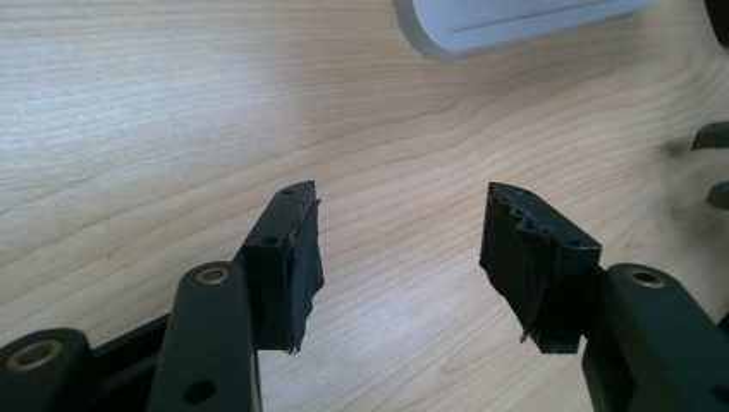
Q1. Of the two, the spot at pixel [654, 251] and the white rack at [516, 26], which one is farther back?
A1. spot at pixel [654, 251]

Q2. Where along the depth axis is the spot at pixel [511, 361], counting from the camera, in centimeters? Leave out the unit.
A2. 21.4

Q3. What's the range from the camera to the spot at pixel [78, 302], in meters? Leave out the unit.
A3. 0.116

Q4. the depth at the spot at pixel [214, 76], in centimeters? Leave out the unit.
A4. 13.5

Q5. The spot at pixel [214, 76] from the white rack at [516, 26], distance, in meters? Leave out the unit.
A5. 0.160

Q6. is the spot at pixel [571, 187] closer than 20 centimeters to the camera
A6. no

